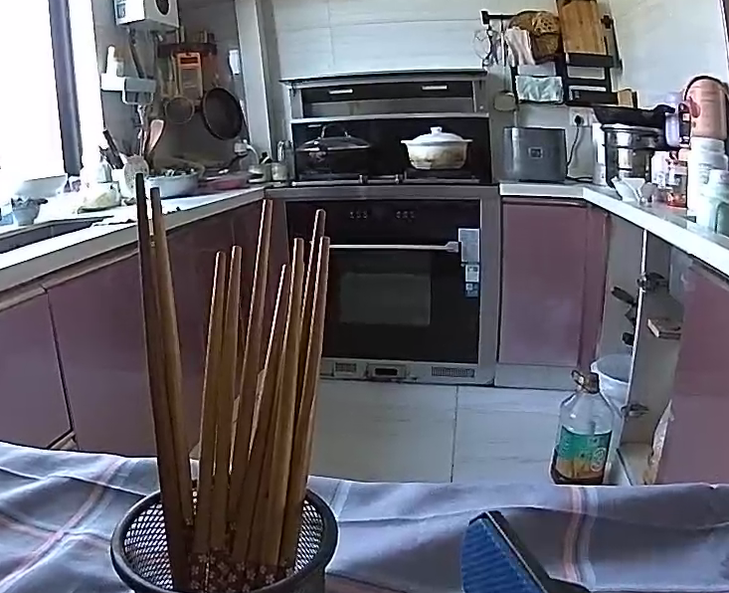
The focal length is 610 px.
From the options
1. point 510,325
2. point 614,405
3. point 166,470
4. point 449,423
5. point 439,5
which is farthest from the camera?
point 439,5

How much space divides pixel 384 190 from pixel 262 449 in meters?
2.06

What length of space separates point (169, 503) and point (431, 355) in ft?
7.24

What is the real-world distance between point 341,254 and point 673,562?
2.09 m

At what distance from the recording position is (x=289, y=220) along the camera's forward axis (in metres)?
2.37

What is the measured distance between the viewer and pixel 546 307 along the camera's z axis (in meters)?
2.28

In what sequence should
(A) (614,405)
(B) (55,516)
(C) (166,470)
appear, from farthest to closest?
(A) (614,405), (B) (55,516), (C) (166,470)

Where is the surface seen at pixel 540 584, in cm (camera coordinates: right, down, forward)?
(3.2, 4.6, 9.2)

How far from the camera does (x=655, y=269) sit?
4.940 ft

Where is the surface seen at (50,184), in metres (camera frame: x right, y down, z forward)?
(-0.984, -0.381, 1.750)

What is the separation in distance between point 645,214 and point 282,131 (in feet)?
6.04

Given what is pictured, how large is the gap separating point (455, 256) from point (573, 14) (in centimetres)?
128.5

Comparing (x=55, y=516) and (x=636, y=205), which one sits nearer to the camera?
(x=55, y=516)

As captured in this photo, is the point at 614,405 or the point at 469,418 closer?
the point at 614,405

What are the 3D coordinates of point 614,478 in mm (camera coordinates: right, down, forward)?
(766, 503, 1657)

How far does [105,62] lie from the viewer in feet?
7.06

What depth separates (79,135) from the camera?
2.18 metres

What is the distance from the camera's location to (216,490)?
0.25 metres

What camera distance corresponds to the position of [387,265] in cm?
235.2

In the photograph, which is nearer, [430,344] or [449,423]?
[449,423]

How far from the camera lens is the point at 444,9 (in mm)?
2566

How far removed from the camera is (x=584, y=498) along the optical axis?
0.36 m

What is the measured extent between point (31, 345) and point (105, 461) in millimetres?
690
